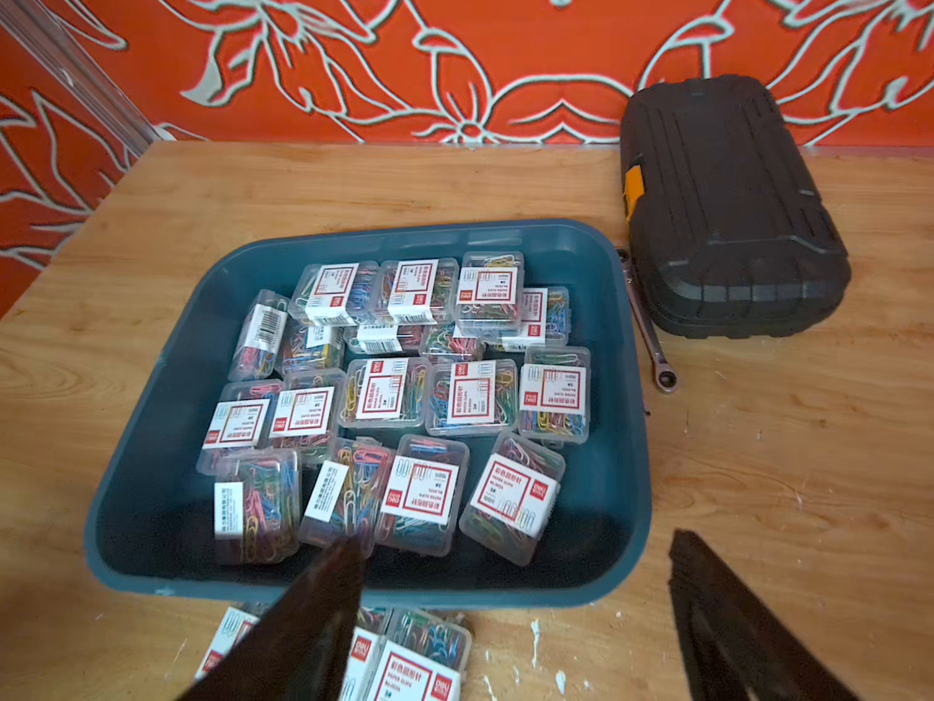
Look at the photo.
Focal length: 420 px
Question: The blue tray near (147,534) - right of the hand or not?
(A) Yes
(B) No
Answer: B

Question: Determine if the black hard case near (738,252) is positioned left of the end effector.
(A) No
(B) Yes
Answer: A

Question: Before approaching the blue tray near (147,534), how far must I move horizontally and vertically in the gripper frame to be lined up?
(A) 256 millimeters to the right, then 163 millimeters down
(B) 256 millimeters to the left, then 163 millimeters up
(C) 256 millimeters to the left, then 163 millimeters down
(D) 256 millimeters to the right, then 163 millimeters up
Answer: C

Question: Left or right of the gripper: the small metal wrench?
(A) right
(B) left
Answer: A

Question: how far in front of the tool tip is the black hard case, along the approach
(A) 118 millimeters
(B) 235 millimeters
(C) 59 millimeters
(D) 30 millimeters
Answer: B

